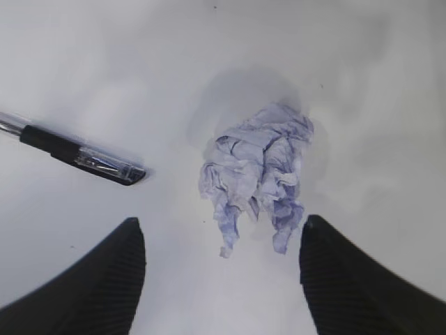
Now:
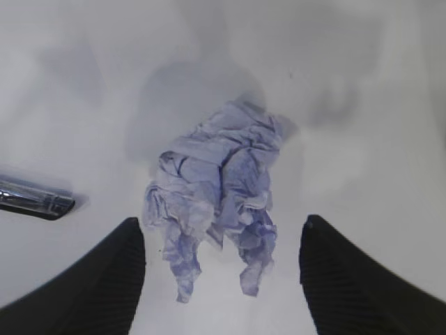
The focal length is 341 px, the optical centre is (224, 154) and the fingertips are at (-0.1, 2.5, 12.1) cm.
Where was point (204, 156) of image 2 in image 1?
[252, 140]
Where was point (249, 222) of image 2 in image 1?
[283, 195]
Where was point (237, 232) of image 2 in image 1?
[275, 198]
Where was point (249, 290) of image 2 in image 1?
[280, 249]
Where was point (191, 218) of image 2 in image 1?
[239, 187]
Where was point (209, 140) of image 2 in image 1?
[255, 130]
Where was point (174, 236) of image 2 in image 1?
[223, 202]
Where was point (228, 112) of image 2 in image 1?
[272, 110]
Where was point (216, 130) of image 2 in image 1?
[260, 124]
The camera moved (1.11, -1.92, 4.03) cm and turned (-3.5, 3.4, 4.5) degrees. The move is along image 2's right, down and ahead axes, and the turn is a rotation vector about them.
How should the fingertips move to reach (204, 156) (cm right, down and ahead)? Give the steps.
Match in image 1: (252, 140)
Lens distortion: small
Without the rotation = (252, 140) rotated by (3.5, -3.4, -4.5) degrees = (230, 118)
Shift in y = 118 - 156 = -38 px
Pixels from centre = 118 - 154 = -36 px
Depth = (focal length * move down - pixels from centre * move ahead) / shift = (341 * (-1.92) - (-36) * 4.03) / (-38) = (-654.72 - (-145.08)) / (-38) = -509.64 / (-38) = 13.4 cm
Right of the camera = (x - centre x) * depth / focal length = (204 - 224) * 13.4 / 341 = -0.8 cm
Down from the camera = (y - centre y) * depth / focal length = (156 - 154) * 13.4 / 341 = 0.1 cm
From the fingertips = (right, down, depth) - fingertips = (-0.8, 0.1, 13.4) - (-0.1, 2.5, 12.1) = (-0.7, -2.4, 1.3) cm
Is that point where the fingertips would close? no
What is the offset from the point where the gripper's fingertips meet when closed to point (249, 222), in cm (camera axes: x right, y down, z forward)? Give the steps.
Match in image 1: (283, 195)
Lens distortion: small
Without the rotation = (283, 195) rotated by (3.5, -3.4, -4.5) degrees = (264, 170)
Shift in y = 170 - 222 = -52 px
Pixels from centre = 170 - 154 = 16 px
Depth = (focal length * move down - pixels from centre * move ahead) / shift = (341 * (-1.92) - 16 * 4.03) / (-52) = (-654.72 - 64.48) / (-52) = -719.2 / (-52) = 13.8 cm
Right of the camera = (x - centre x) * depth / focal length = (249 - 224) * 13.8 / 341 = 1.0 cm
Down from the camera = (y - centre y) * depth / focal length = (222 - 154) * 13.8 / 341 = 2.8 cm
From the fingertips = (right, down, depth) - fingertips = (1.0, 2.8, 13.8) - (-0.1, 2.5, 12.1) = (1.1, 0.3, 1.7) cm
Is that point where the fingertips would close? maybe
